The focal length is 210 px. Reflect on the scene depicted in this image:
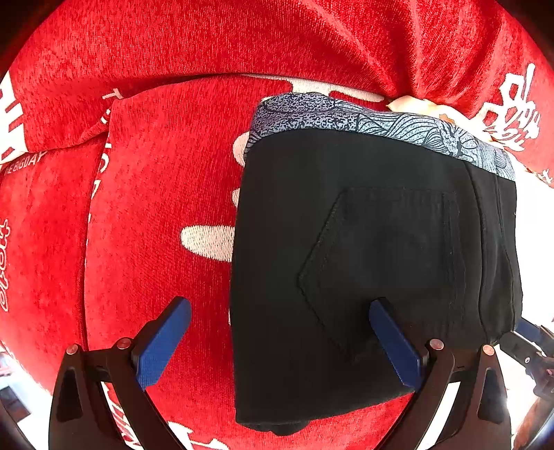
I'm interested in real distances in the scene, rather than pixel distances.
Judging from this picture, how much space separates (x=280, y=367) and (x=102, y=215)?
8.92 inches

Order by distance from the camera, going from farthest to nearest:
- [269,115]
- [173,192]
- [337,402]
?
[173,192] → [269,115] → [337,402]

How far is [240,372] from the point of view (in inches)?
3.72

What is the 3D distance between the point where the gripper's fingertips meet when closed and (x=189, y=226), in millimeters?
93

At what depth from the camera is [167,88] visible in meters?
0.173

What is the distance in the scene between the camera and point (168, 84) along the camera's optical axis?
0.569 feet

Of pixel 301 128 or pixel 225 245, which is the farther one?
pixel 225 245

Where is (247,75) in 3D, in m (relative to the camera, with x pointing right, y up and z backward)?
(-0.032, 0.171, -0.182)

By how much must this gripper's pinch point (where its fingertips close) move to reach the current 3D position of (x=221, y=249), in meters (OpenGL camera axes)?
(-0.044, 0.023, -0.035)

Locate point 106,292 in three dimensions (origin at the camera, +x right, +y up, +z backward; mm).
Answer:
(-170, -57, -157)

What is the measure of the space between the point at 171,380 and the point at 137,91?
1.044ft

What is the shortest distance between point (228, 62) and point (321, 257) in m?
0.202

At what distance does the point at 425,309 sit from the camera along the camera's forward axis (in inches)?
3.84

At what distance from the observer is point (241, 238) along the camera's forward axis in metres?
0.113

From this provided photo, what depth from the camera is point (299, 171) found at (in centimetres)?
11.1

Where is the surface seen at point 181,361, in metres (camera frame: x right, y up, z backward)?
(-0.083, -0.109, -0.148)

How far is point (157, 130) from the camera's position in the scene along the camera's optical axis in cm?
18.1

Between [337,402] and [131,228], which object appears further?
[131,228]

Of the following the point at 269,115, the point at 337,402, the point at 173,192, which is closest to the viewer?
the point at 337,402

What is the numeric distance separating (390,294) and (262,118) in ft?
0.431

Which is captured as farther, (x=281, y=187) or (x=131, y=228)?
(x=131, y=228)

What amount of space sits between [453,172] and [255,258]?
0.503 feet

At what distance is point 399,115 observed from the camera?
0.106 meters

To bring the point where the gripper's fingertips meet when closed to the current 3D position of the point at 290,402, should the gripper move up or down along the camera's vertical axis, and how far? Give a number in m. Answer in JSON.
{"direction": "down", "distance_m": 0.052}

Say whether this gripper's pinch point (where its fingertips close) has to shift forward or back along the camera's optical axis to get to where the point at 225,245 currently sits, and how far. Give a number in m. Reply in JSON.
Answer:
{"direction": "forward", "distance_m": 0.035}

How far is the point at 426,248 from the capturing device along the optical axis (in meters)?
0.105

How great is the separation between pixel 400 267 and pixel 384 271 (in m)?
0.011
